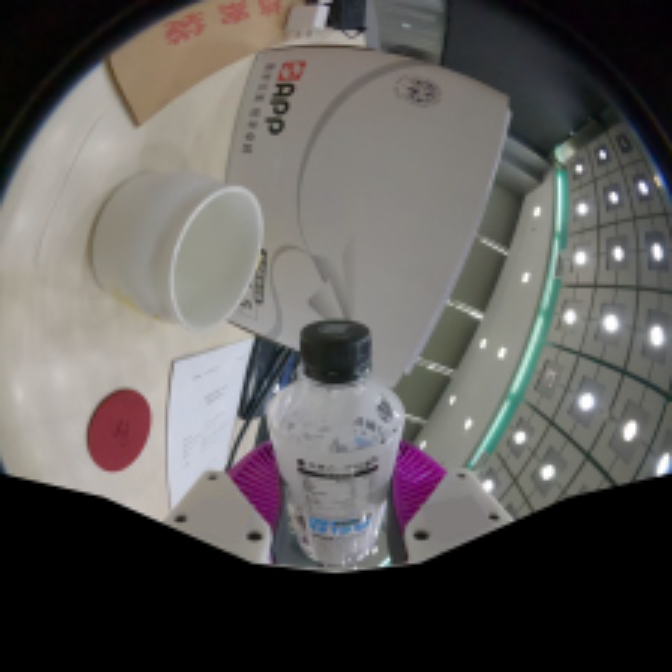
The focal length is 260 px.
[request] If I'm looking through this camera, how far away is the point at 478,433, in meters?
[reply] ~3.21 meters
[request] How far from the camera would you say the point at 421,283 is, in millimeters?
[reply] ~199 millimeters
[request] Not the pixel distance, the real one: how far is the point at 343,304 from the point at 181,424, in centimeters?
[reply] ~25 centimeters
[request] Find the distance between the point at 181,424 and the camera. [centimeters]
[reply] ~27 centimeters
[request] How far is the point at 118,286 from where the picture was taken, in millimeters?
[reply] ~99 millimeters
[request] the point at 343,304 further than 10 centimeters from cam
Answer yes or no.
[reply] Yes
